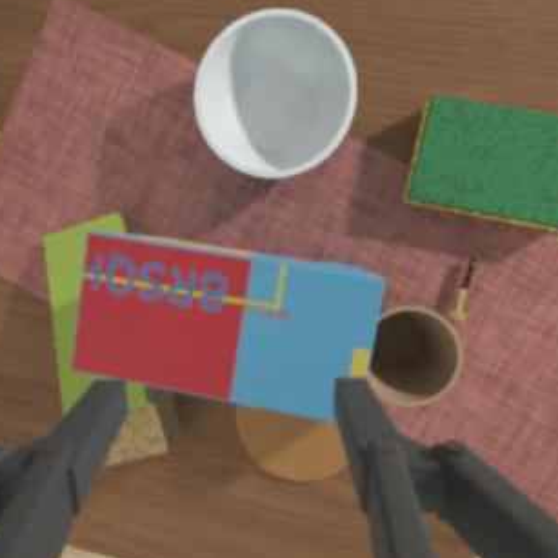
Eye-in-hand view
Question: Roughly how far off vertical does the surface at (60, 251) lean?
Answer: 70°

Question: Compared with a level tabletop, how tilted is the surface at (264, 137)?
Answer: 2°

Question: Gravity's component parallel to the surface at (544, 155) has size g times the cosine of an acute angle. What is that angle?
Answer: 90°

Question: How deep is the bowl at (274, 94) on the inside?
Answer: 0.038 m

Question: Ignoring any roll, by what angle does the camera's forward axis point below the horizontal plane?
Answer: 84°

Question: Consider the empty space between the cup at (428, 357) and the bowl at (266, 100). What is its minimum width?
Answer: 0.096 m

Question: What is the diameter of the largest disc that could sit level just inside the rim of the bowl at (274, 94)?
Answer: 0.091 m

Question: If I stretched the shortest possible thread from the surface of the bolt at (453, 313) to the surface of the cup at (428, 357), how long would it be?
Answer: 0.015 m

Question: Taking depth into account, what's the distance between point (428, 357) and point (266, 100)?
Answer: 0.200 m

